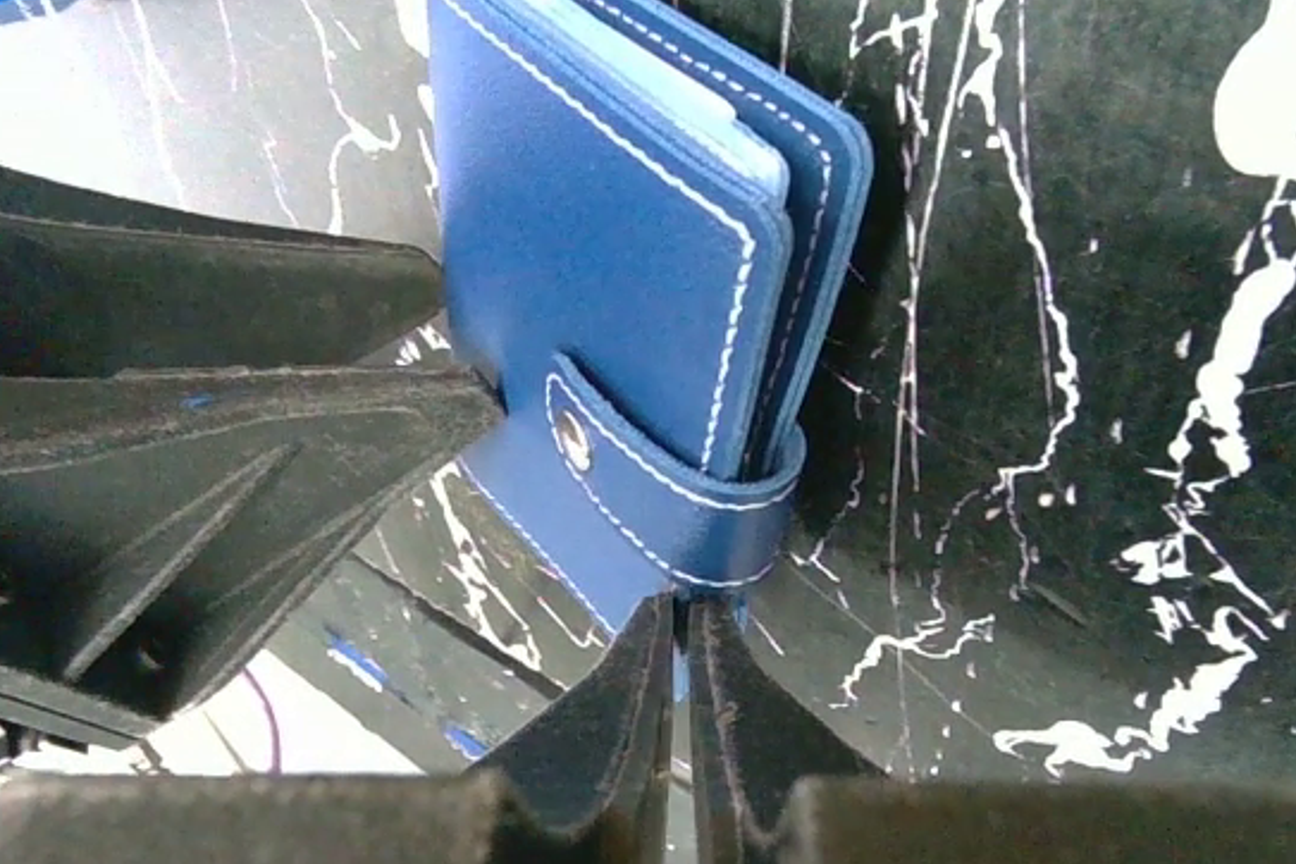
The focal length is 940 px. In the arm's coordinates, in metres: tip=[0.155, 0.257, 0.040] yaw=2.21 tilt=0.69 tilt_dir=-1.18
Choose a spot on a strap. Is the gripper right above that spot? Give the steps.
Strap: at (643, 483)
Where the gripper would land: (780, 524)
Error right in the image ≈ -0.005 m
Error up in the image ≈ 0.027 m
Image right, in the arm's axes = (cos(yaw), sin(yaw)) = (cos(2.21), sin(2.21)) = (-0.597, 0.803)
Image up, in the arm's axes = (-sin(yaw), cos(yaw)) = (-0.803, -0.597)
Move = error right × image right + error up × image up = -0.005 × (-0.597, 0.803) + 0.027 × (-0.803, -0.597) = (-0.019, -0.020) m
Target = tip + move = (0.155, 0.257) + (-0.019, -0.020) = (0.136, 0.237) m
Distance to move = √((-0.019)² + (-0.020)²) = 0.028 m
Lined up (within 0.02 m)? 0.028 ≥ 0.02, so no
